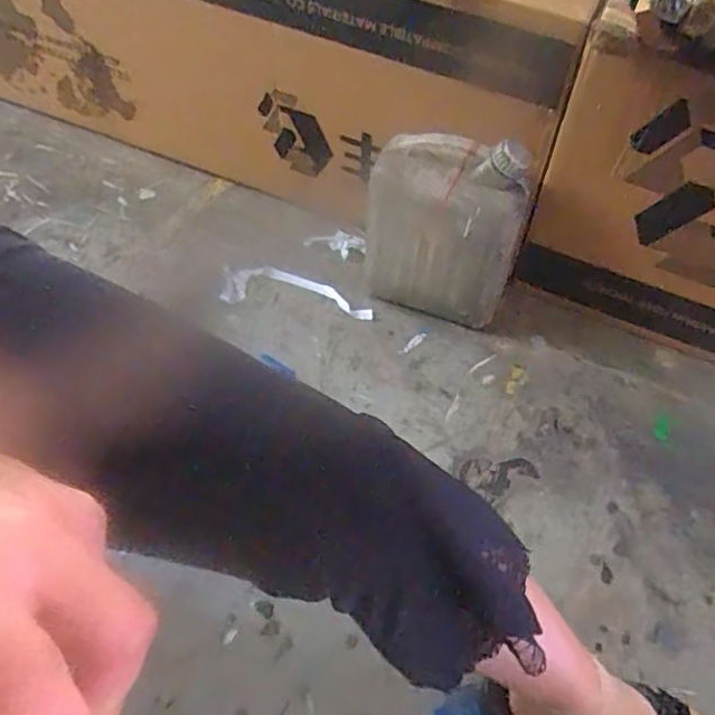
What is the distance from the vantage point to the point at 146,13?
2.963 ft

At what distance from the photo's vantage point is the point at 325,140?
3.074 feet

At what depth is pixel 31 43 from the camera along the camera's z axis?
1036 mm

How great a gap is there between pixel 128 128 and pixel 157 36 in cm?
21.4

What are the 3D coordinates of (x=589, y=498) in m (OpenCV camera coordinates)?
(0.291, 0.175, 0.792)

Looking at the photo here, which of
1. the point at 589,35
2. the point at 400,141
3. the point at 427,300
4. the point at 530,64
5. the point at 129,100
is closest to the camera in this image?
the point at 589,35

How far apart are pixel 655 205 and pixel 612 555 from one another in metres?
0.431

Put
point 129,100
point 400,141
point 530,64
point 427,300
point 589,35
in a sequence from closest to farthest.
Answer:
point 589,35
point 530,64
point 400,141
point 427,300
point 129,100

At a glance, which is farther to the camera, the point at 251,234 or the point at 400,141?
the point at 251,234

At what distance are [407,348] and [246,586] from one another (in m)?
0.367

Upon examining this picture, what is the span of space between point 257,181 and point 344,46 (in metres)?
0.340

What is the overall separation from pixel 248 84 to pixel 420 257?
0.367 m

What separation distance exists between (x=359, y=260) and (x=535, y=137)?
1.148 feet

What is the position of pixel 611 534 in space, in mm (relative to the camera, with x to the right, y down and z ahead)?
(309, 212, 767)

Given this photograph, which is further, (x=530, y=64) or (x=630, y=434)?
(x=630, y=434)

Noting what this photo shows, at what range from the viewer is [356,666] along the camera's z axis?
0.691 metres

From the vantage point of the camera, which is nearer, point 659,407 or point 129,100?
point 659,407

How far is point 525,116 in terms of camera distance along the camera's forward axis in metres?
0.757

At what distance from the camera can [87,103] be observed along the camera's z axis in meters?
1.093

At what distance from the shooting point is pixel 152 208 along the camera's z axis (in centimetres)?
106.8

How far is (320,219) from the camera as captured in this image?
42.00 inches

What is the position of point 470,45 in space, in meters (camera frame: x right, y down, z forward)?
(0.138, -0.385, 0.735)

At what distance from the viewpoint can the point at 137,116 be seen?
1.076 m
